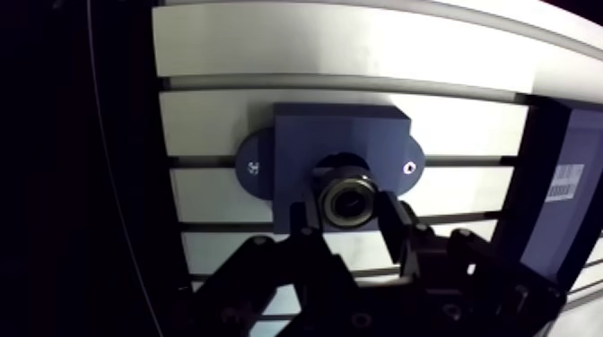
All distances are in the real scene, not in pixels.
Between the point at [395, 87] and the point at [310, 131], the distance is 7.1 cm.
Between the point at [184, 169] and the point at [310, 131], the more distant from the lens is the point at [184, 169].
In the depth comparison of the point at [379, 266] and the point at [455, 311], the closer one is the point at [455, 311].
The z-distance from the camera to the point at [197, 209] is 22.5 cm.
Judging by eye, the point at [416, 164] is 20.1 cm from the camera.
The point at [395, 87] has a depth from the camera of 20.3 cm.
